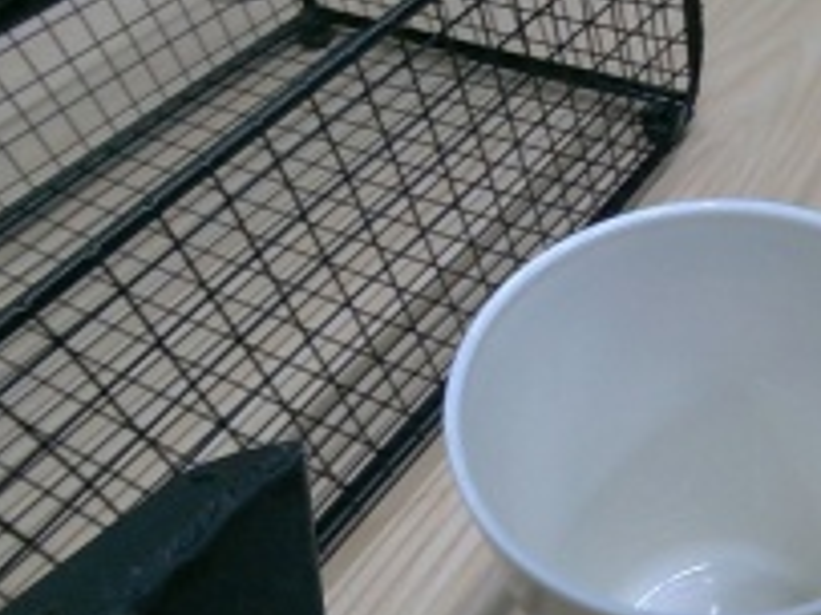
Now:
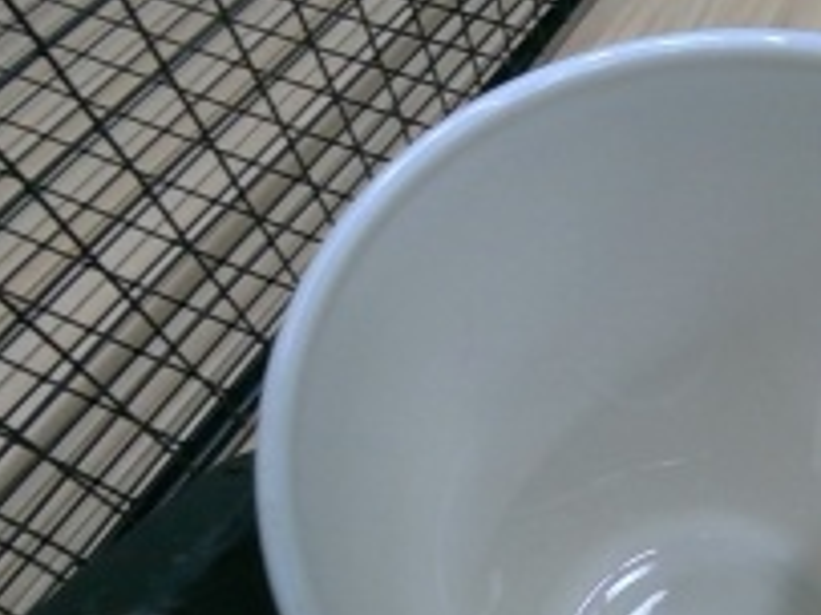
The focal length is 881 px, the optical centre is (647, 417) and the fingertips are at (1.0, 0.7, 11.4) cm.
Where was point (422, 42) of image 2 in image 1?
[532, 203]
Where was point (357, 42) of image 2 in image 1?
[485, 204]
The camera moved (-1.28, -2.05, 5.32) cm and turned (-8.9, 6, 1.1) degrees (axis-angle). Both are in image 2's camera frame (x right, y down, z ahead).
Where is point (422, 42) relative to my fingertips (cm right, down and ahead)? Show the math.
Match in image 1: (532, 203)
Lens distortion: small
Without the rotation = (532, 203) rotated by (8.9, -6, -1.1) degrees = (422, 48)
Disparity in y = 48 − 42 = 6 px, too small to triangulate
Depth by eye ≈ 22.2 cm
Right of the camera = (x − centre x) × depth / focal length = (422 − 647) × 22.2 / 881 = -5.7 cm
Down from the camera = (y − centre y) × depth / focal length = (42 − 417) × 22.2 / 881 = -9.4 cm
Offset = (right, down, depth) − fingertips = (-5.7, -9.4, 22.2) − (1.0, 0.7, 11.4) = (-6.7, -10.1, 10.8) cm
Would the fingertips close on that exact spot? no
